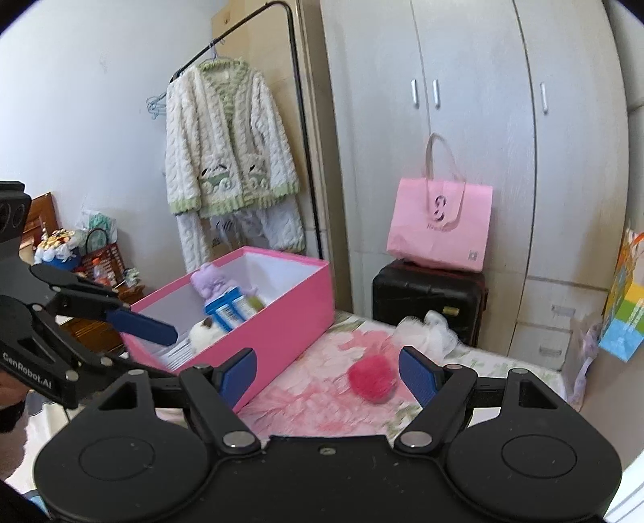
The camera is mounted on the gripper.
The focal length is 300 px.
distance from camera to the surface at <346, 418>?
12.8 inches.
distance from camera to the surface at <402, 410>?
12.7 inches.
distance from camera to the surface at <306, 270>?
19.2 inches.
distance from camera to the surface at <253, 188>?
45.4 inches.
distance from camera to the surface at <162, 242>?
59.9 inches.
